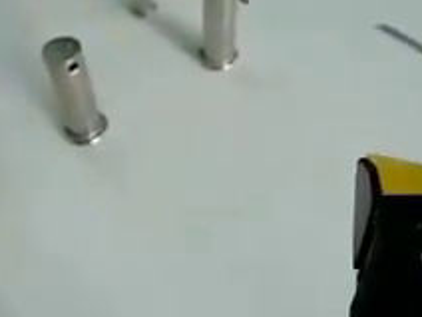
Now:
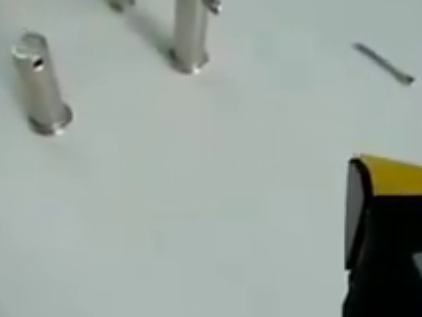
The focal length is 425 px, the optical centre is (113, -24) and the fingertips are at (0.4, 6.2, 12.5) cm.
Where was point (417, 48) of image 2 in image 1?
out of view
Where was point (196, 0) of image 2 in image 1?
out of view
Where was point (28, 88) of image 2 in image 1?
[62, 98]
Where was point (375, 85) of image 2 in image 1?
[400, 64]
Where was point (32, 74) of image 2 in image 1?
[67, 81]
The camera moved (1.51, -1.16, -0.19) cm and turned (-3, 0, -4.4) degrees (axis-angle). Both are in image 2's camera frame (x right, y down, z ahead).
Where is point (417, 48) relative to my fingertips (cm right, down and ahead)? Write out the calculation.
Match in image 1: out of view, so can't triangulate
Estimated depth ≈ 25.4 cm
Right of the camera ≈ 22.5 cm
Down from the camera ≈ 5.4 cm
Offset = (right, down, depth) - fingertips = (22.5, 5.4, 25.4) - (0.4, 6.2, 12.5) = (22.1, -0.8, 12.9) cm
Would the fingertips close on that exact spot? no
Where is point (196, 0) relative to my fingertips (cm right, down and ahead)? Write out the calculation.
Match in image 1: out of view, so can't triangulate
Estimated depth ≈ 22.9 cm
Right of the camera = (x - centre x) * depth / focal length = (196 - 113) * 22.9 / 425 = 4.5 cm
Down from the camera = (y - centre y) * depth / focal length = (0 - (-24)) * 22.9 / 425 = 1.3 cm
Offset = (right, down, depth) - fingertips = (4.5, 1.3, 22.9) - (0.4, 6.2, 12.5) = (4.1, -4.9, 10.4) cm
Would the fingertips close on that exact spot? no
